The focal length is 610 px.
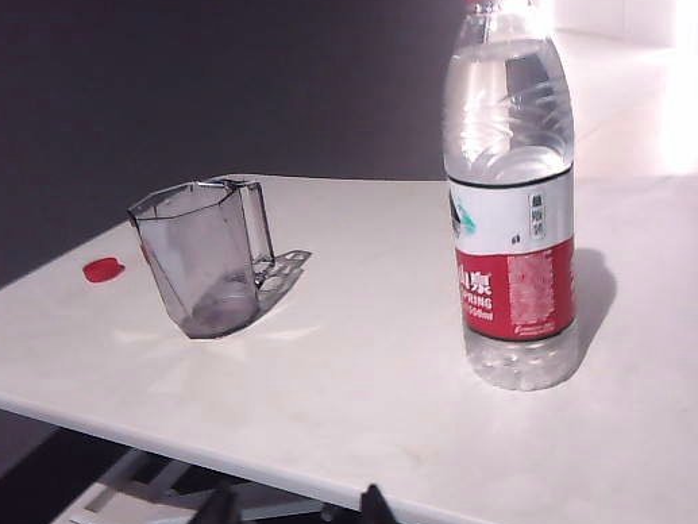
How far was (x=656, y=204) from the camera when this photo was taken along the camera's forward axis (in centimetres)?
54.8

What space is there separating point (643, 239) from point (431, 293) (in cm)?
17.9

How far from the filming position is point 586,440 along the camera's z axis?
30.8cm

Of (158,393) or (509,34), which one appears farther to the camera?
(158,393)

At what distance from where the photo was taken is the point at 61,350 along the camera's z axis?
1.624 feet

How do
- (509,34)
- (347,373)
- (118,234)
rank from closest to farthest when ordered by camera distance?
(509,34) < (347,373) < (118,234)

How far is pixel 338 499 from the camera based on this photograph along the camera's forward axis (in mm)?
310

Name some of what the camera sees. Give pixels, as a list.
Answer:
- water (511, 116)

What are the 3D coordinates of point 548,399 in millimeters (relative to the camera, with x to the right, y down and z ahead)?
(112, 77, 341)

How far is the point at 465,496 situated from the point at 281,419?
0.12 m

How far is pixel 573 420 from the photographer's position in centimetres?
32.2

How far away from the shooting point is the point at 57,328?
532 mm

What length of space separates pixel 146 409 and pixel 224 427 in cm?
6.4

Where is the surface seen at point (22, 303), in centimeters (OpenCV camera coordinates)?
(-31.2, 3.9, 59.5)

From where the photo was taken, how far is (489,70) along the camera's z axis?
0.929 feet

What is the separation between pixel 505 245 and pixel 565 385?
10.0cm

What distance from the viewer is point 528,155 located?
290 millimetres

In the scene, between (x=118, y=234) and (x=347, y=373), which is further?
(x=118, y=234)
